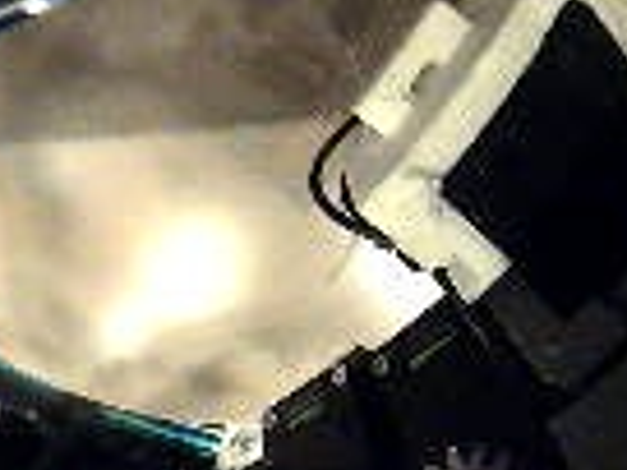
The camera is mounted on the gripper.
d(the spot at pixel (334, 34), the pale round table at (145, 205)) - 4.3 in
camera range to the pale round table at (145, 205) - 5.8 in
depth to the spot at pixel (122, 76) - 4.7 in
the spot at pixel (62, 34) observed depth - 4.3 in
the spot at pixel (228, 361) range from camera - 7.4 in
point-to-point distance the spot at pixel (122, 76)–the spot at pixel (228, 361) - 6.2 in
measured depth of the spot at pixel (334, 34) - 4.6 in
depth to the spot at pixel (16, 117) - 4.9 in
